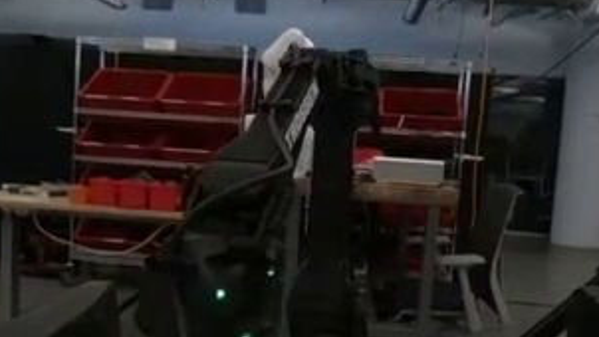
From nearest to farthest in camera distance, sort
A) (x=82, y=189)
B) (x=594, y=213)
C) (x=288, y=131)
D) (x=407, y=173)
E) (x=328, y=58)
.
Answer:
(x=288, y=131)
(x=328, y=58)
(x=407, y=173)
(x=82, y=189)
(x=594, y=213)

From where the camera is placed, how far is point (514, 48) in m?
5.239

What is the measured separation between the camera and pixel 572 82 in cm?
515.9

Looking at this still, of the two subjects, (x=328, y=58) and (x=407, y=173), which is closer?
(x=328, y=58)

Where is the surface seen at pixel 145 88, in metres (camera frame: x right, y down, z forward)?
(-0.861, -0.447, 3.638)

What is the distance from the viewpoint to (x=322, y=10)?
536.9 centimetres

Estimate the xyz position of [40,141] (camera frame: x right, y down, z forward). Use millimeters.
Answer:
(-1586, -161, 3951)

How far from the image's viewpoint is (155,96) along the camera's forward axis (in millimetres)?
3617

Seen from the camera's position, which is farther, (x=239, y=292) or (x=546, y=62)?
(x=546, y=62)

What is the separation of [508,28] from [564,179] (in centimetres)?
129.6

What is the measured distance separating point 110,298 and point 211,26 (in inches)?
215.35

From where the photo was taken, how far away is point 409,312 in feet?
9.875

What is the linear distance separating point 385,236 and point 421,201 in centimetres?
49.4

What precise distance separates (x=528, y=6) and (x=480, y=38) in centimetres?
45.1

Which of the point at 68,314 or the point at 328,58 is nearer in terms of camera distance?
the point at 68,314

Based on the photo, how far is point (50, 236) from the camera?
3.636 m

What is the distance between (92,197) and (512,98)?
3460mm

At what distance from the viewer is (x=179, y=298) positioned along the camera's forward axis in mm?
462

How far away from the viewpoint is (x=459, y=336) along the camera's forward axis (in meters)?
2.849

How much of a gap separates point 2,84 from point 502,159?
146.22 inches

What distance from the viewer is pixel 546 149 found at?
518.2 centimetres

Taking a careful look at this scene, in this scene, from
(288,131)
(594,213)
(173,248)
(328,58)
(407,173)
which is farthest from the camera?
(594,213)

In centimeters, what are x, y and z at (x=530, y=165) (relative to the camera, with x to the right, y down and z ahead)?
(186.7, -2.1, 518.3)
